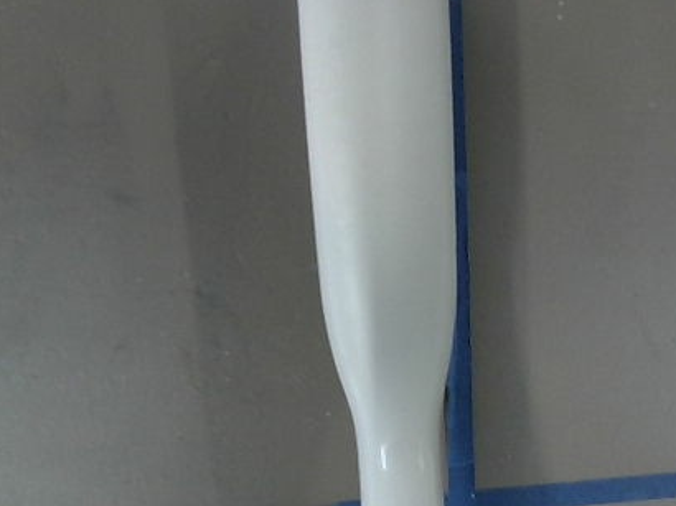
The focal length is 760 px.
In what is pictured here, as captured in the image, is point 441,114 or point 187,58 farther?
point 187,58

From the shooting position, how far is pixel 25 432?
261 millimetres

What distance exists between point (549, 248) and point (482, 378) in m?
0.051

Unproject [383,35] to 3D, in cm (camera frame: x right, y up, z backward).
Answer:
(1.2, 5.5, -19.6)

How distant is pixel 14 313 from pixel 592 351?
19.7cm

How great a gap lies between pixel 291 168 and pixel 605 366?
0.430ft

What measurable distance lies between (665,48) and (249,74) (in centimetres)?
13.8

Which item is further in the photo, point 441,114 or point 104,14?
point 104,14

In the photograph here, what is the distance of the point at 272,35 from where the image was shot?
248 mm

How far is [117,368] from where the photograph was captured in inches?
10.22

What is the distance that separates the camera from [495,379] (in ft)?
0.868

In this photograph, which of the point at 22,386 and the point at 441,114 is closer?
the point at 441,114

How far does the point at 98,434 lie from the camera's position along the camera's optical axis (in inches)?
10.32

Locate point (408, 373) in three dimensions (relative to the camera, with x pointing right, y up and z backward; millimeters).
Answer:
(19, -33, -207)

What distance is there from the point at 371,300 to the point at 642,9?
13.9cm

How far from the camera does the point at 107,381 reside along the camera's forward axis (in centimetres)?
26.0

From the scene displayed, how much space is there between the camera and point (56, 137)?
0.818ft

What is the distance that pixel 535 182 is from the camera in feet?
0.841

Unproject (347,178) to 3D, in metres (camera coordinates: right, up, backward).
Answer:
(0.002, 0.019, -0.201)

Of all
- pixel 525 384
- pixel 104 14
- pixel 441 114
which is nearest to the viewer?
pixel 441 114

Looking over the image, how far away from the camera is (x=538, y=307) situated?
262mm

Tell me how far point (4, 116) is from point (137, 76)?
0.141ft

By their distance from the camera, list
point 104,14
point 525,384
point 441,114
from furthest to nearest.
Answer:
point 525,384, point 104,14, point 441,114
